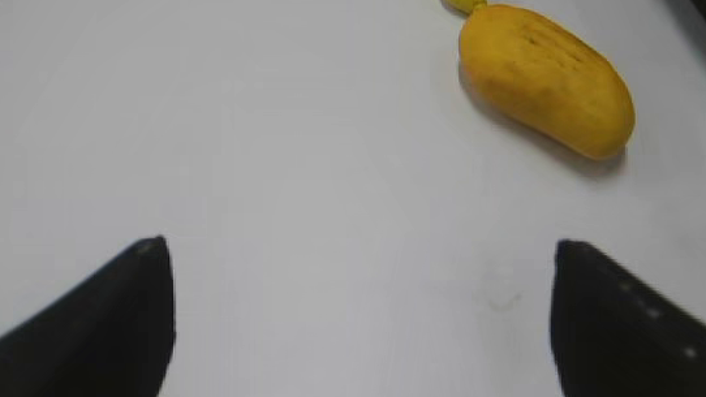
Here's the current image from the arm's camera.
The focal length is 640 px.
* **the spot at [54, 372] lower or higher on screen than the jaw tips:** lower
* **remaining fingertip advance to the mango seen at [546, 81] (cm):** 23.7
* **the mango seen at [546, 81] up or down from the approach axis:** down
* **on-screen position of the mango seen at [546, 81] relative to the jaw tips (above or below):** above
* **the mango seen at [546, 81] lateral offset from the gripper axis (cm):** right 10.4
